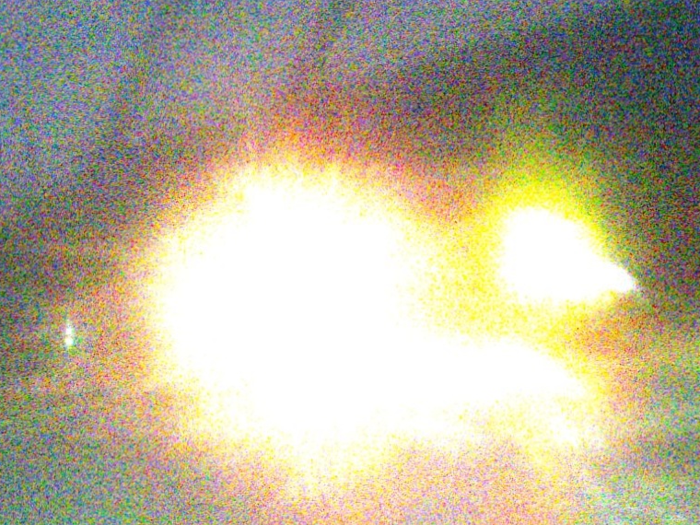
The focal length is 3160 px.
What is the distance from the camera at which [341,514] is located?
85.8ft

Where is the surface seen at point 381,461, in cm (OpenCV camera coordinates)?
(27, 164, 2611)

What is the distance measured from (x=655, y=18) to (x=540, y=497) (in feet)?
37.3

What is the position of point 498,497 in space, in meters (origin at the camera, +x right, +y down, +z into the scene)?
(1.23, 1.93, 25.97)

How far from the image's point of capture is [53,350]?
169ft

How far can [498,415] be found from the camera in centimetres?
2601

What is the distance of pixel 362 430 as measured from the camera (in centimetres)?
2606

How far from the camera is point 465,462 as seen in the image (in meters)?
26.1

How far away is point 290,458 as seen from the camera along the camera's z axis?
26.1 meters

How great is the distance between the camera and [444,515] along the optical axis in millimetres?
26036

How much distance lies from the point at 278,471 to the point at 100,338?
2621 centimetres

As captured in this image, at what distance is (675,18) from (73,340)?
1831 cm

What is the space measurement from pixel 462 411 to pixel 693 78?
11184 millimetres

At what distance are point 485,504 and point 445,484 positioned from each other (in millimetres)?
369

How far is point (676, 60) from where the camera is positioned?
3611cm

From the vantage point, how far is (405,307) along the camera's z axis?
26.2m

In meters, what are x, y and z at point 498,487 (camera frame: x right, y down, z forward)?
(1.23, 1.85, 25.97)
